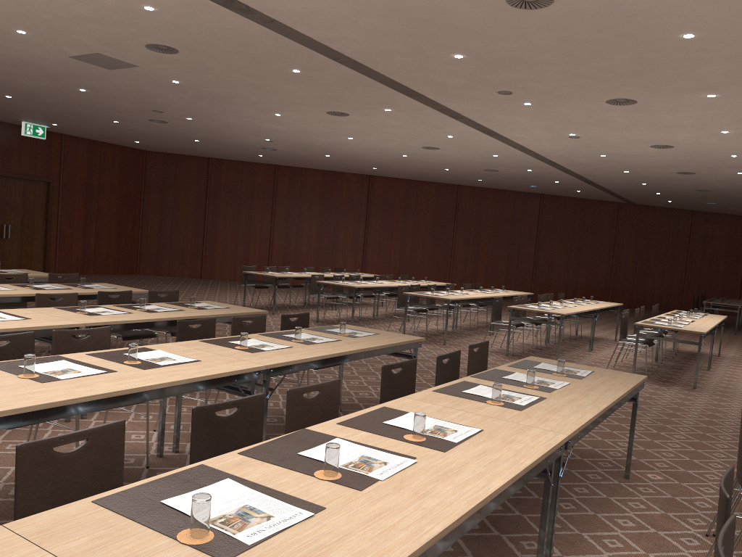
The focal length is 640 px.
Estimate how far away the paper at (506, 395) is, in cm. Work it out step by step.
Endpoints: (463, 390), (539, 397)
Physical span ≈ 46.6 cm
Span in pixels = √((539 − 463)² + (397 − 390)²) = 76 px
Depth = focal length × physical span ÷ span in pixels = 640 × 46.6 ÷ 76 = 392.4 cm
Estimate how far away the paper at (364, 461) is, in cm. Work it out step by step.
Endpoints: (298, 453), (416, 460)
Physical span ≈ 47.4 cm
Span in pixels = √((416 − 298)² + (460 − 453)²) = 118 px
Depth = focal length × physical span ÷ span in pixels = 640 × 47.4 ÷ 118 = 257.1 cm
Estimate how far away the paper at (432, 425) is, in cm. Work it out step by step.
Endpoints: (384, 422), (480, 430)
Physical span ≈ 47.4 cm
Span in pixels = √((480 − 384)² + (430 − 422)²) = 96 px
Depth = focal length × physical span ÷ span in pixels = 640 × 47.4 ÷ 96 = 316.0 cm
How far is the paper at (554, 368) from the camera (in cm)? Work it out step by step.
Endpoints: (535, 365), (589, 374)
Physical span ≈ 42.8 cm
Span in pixels = √((589 − 535)² + (374 − 365)²) = 55 px
Depth = focal length × physical span ÷ span in pixels = 640 × 42.8 ÷ 55 = 498.0 cm
